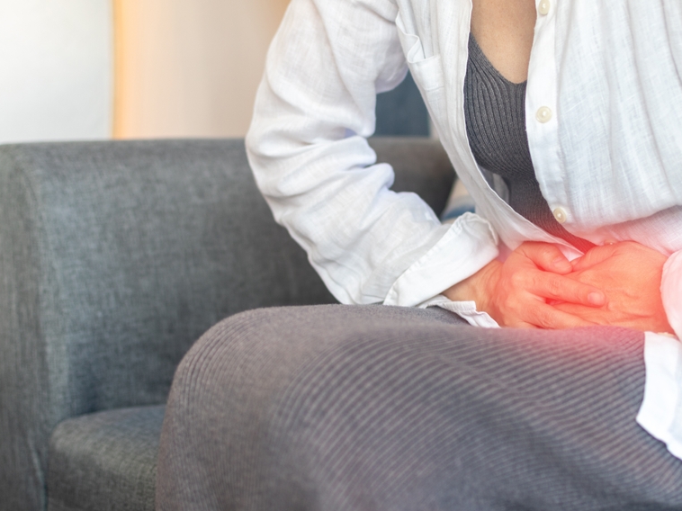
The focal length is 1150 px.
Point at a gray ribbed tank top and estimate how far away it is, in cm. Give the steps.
Location: (506, 140)
Edge pixels: (470, 38), (581, 250)
Apparent size = sqrt((581 - 470)^2 + (250 - 38)^2) = 239 px
Physical size ≈ 23.0 cm
Distance from the camera = focal length * physical size / apparent size = 1150 * 23.0 / 239 = 110.7 cm
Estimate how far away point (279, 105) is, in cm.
127.0
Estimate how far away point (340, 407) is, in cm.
83.6
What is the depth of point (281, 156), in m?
1.270
